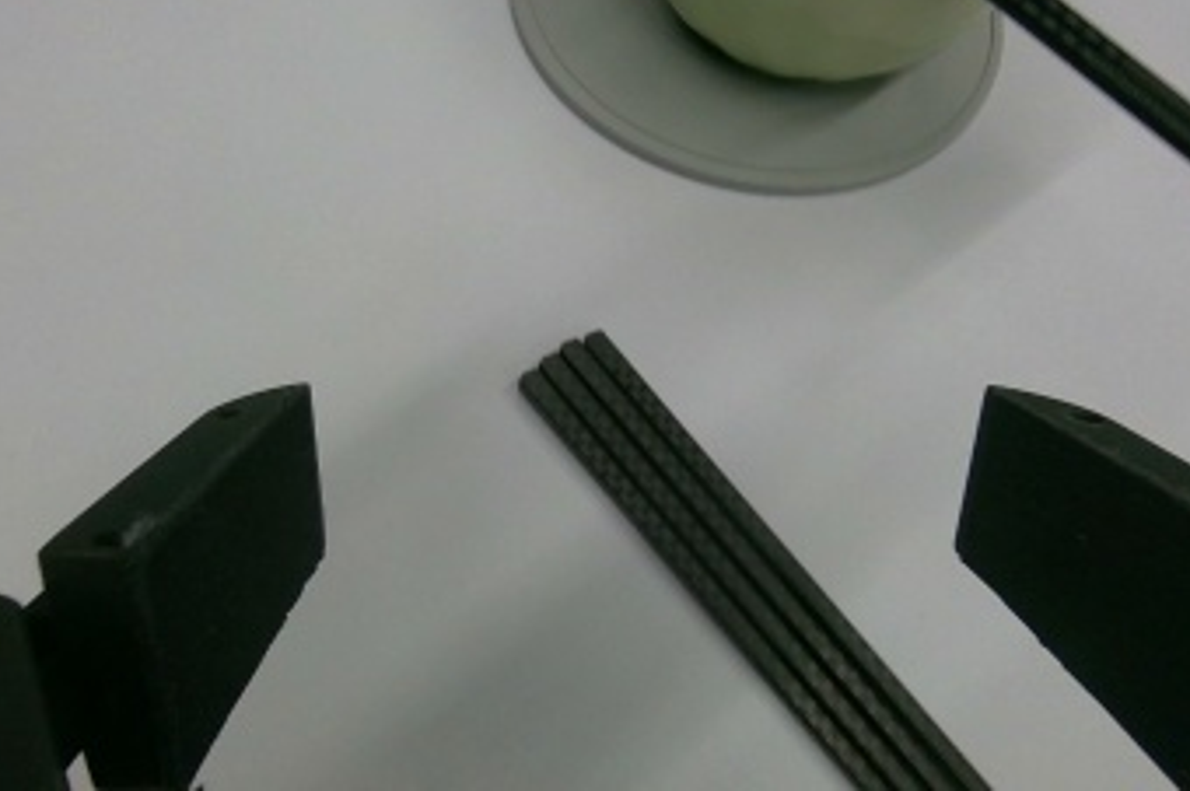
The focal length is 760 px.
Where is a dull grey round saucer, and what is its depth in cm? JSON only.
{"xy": [747, 131], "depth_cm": 22.0}
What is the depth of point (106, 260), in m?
0.197
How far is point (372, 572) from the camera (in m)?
0.173
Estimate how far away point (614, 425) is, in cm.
18.5
